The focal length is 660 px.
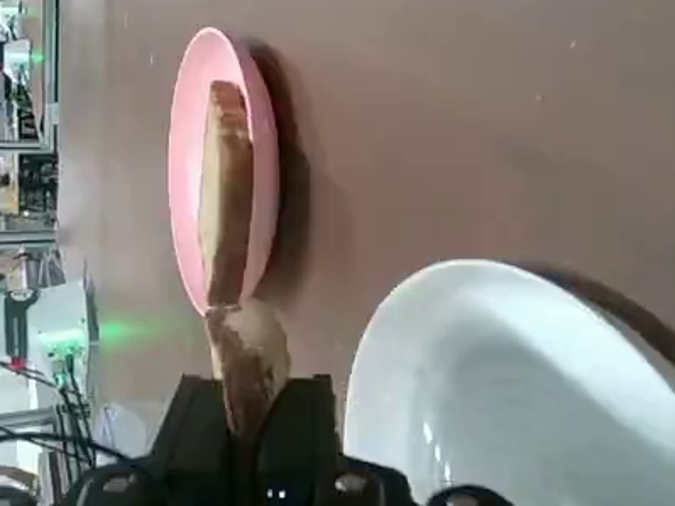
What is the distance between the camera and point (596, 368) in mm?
189

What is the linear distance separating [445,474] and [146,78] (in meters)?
0.606

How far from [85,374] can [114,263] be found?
0.373m

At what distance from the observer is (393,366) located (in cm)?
27.2

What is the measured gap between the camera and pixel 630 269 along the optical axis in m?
0.186

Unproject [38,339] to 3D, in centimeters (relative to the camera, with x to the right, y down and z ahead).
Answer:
(-54.9, 15.8, 117.7)

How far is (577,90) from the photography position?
19.7 centimetres

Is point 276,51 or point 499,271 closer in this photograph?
point 499,271

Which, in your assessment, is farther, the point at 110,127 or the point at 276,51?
the point at 110,127

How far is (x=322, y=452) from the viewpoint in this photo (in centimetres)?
11.7

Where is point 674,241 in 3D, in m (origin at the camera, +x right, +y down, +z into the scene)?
(0.087, -0.003, 0.174)

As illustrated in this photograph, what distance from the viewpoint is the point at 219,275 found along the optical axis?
0.354 metres

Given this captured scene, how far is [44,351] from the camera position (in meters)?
1.192

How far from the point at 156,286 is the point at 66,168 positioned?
99.2 centimetres

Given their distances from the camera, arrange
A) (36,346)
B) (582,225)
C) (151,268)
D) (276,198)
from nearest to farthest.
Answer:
(582,225) < (276,198) < (151,268) < (36,346)

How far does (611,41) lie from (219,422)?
0.148 m

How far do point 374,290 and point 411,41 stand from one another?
11.3 centimetres

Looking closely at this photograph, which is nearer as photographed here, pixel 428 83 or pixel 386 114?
pixel 428 83

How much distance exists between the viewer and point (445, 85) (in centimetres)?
25.1

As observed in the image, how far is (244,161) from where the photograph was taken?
343 mm

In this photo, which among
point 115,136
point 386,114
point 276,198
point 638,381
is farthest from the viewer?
point 115,136

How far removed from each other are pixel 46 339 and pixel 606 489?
3.804 feet

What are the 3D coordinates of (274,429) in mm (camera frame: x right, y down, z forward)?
(-12, 33, 124)
